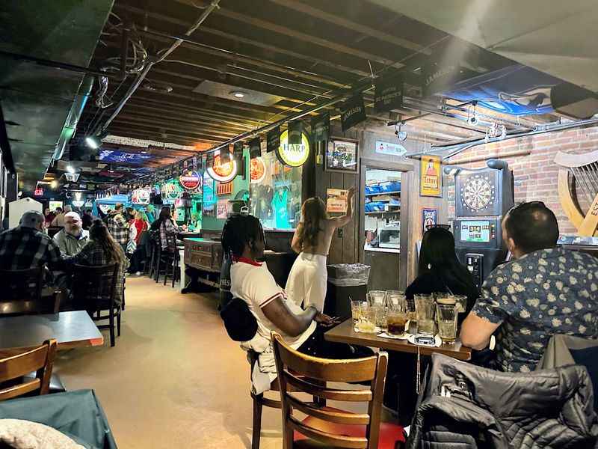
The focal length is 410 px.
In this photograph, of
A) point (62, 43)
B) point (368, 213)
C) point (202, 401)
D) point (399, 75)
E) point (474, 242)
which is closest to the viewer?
point (62, 43)

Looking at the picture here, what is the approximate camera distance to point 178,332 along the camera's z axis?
5352 mm

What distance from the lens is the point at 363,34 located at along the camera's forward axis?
3553mm

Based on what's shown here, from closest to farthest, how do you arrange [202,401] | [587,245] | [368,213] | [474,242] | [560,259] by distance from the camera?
[560,259] < [202,401] < [587,245] < [474,242] < [368,213]

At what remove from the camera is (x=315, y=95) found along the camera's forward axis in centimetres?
518

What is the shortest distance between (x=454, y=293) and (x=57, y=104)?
4.04 metres

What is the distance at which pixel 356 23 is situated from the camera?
3.34m

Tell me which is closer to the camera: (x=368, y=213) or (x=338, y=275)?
(x=338, y=275)

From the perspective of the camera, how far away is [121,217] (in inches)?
383

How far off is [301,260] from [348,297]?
1.35m

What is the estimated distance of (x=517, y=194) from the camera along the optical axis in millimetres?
6520

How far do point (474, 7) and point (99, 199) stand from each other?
85.8ft

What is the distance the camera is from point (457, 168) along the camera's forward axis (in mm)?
6883

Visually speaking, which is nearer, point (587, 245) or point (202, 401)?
point (202, 401)

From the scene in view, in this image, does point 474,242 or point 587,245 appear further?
point 474,242

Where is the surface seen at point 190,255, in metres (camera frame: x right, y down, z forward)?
(-2.10, 0.60, 7.91)

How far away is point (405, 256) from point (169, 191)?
978 cm

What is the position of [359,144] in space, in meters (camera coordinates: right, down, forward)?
(0.98, -1.28, 6.54)

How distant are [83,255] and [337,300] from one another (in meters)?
3.32

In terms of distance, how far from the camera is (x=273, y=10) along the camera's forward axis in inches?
129

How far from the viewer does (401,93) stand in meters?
3.94

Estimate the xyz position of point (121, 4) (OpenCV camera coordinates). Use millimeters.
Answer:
(-1370, -1693, 3139)

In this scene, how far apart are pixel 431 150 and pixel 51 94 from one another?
5.40 metres
